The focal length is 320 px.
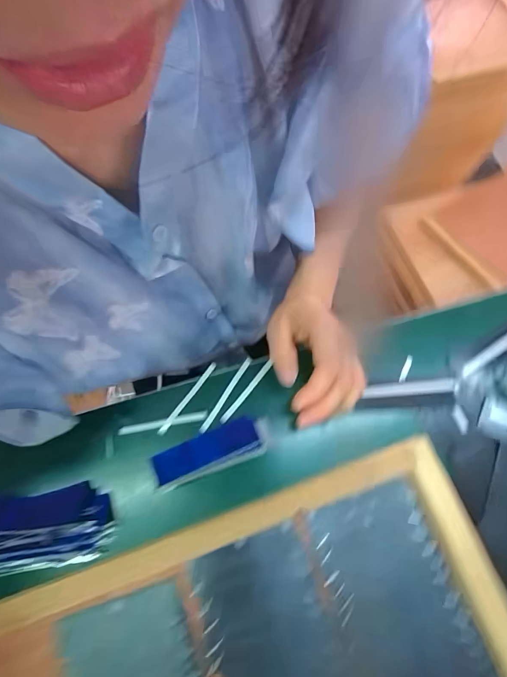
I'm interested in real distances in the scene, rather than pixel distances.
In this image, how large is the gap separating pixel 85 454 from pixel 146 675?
6.67 inches

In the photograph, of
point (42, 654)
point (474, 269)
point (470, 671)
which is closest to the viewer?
point (470, 671)

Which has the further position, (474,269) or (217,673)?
(474,269)

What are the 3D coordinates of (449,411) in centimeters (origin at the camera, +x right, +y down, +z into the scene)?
(18.1, 6.8, 29.0)

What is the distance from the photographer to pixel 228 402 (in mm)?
302

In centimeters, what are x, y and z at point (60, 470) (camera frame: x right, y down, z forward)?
(-16.8, 11.5, 28.3)

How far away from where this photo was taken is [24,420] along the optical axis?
0.791 feet

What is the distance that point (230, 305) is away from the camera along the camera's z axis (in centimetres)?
33.8

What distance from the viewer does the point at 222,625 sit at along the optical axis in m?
0.239

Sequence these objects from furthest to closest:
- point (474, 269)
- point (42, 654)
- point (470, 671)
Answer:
point (474, 269), point (42, 654), point (470, 671)

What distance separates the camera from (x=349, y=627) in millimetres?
231

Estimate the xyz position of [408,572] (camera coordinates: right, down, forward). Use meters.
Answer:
(0.121, 0.183, 0.241)

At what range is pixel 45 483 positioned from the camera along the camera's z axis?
279 millimetres

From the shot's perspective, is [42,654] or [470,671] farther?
[42,654]

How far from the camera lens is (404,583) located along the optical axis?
0.782ft

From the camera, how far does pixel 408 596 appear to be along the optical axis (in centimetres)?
23.5

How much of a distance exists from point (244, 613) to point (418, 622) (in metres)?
0.130

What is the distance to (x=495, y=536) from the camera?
0.253m

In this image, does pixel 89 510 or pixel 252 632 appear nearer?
pixel 252 632

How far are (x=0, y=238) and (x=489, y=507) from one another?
1.305ft

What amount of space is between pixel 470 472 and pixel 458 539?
58mm

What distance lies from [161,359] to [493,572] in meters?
0.316

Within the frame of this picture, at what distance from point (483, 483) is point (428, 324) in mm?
156
